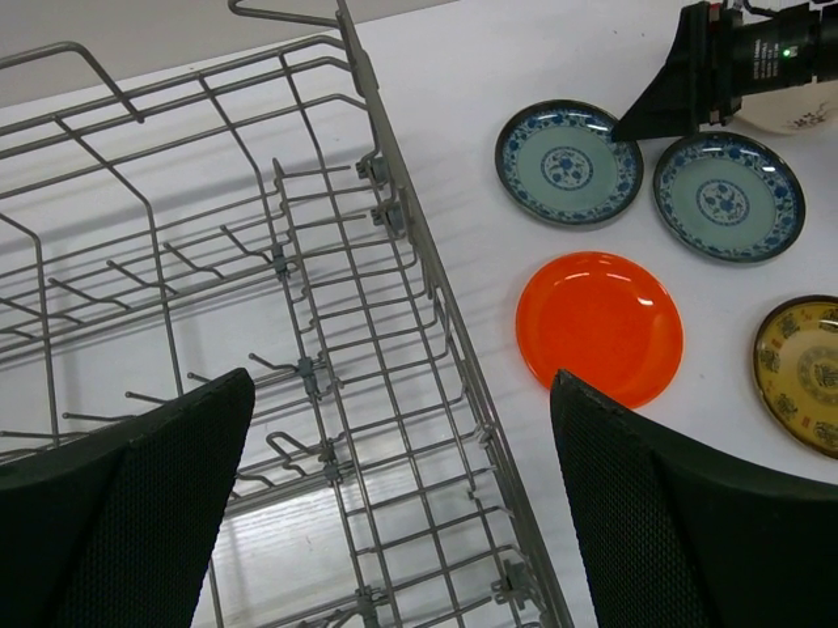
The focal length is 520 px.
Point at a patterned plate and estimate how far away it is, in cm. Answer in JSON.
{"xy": [559, 164], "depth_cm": 53.2}
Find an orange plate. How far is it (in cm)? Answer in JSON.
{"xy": [597, 319], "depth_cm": 47.4}
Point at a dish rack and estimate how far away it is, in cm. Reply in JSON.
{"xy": [211, 219], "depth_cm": 51.3}
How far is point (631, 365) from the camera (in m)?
0.460
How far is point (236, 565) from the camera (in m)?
0.410
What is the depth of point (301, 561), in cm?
41.2
